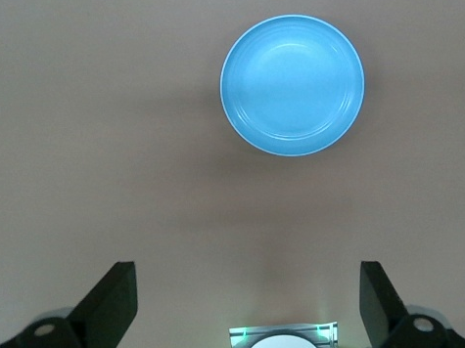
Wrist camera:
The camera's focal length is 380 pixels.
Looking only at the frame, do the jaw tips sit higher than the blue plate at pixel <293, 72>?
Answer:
no
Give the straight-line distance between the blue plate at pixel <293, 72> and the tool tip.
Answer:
397 millimeters
